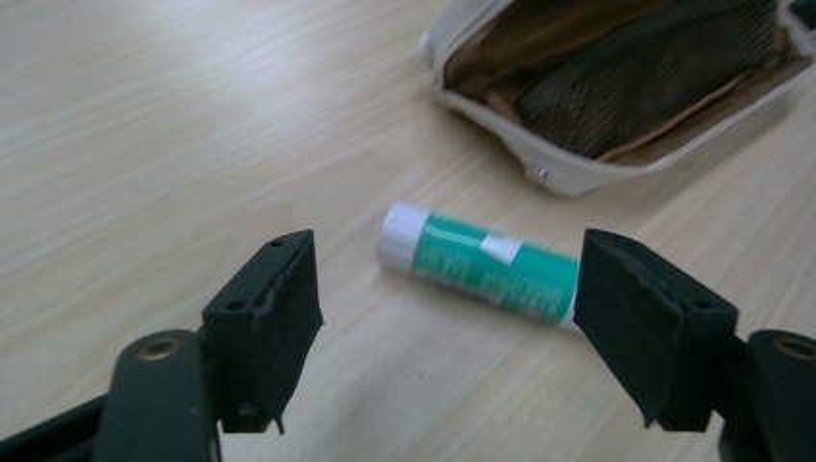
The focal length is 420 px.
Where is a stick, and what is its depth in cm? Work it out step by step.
Position in the image: (482, 266)
Endpoints: (472, 295), (492, 233)
Size in the image = √((492 − 472)² + (295 − 233)²) = 65 px
Physical size ≈ 2.4 cm
Distance from the camera = focal length × physical size ÷ size in the image = 420 × 2.4 ÷ 65 = 15.5 cm
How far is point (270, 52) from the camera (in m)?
0.245
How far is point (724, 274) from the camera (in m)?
0.180
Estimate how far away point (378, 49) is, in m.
0.252
